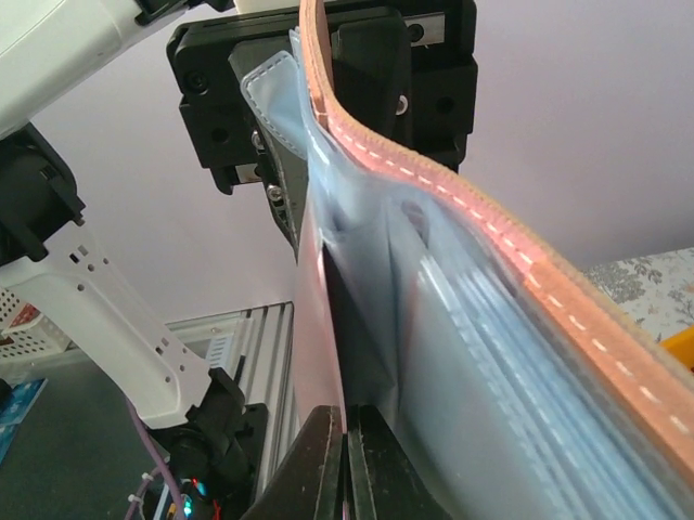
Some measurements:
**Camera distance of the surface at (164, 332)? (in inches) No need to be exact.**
16 in

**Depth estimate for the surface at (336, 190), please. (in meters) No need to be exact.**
0.08 m

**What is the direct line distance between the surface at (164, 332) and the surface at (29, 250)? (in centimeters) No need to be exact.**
13 cm

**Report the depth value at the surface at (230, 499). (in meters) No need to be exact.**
0.49 m

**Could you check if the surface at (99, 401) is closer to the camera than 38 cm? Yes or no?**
No

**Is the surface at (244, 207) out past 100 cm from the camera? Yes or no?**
No

